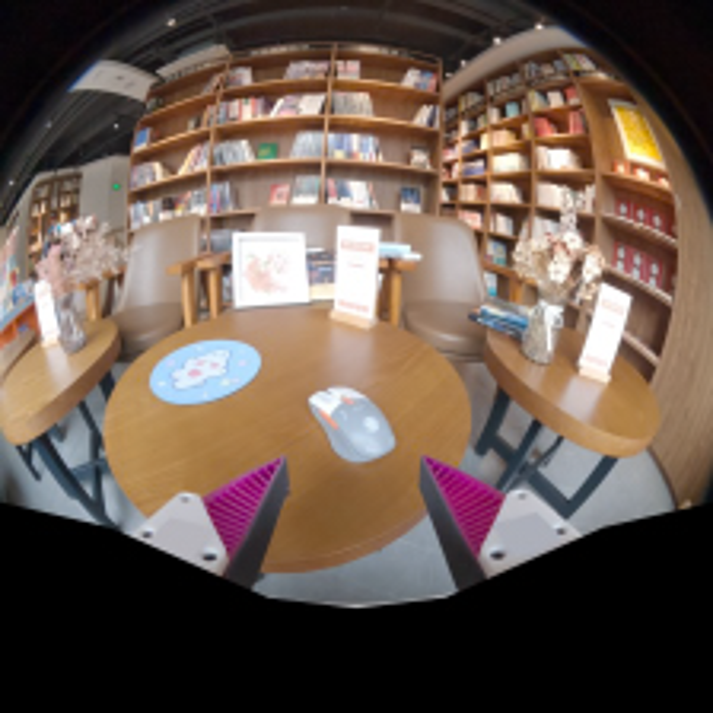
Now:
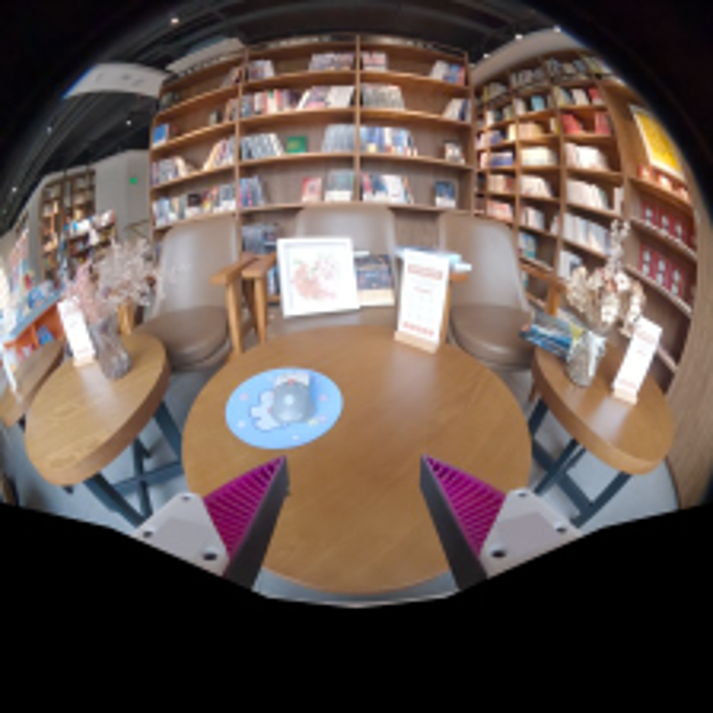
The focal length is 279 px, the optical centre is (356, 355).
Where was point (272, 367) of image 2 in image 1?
[203, 340]
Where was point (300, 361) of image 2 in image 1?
[232, 335]
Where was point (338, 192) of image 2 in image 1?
[304, 198]
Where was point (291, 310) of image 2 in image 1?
[241, 301]
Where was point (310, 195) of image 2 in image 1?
[277, 201]
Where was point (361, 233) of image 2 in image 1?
[316, 231]
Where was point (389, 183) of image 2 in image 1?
[355, 189]
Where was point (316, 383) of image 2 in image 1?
[240, 351]
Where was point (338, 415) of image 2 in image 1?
[253, 377]
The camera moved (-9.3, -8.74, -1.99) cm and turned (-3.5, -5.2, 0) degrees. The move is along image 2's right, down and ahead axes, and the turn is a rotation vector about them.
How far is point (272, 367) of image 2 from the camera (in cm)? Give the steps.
Same point in image 1: (203, 340)
Lens distortion: too large to triangulate
Depth by eye: about 55.1 cm
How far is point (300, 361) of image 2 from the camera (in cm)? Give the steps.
Same point in image 1: (232, 335)
Lens distortion: too large to triangulate
Depth by eye: about 57.7 cm
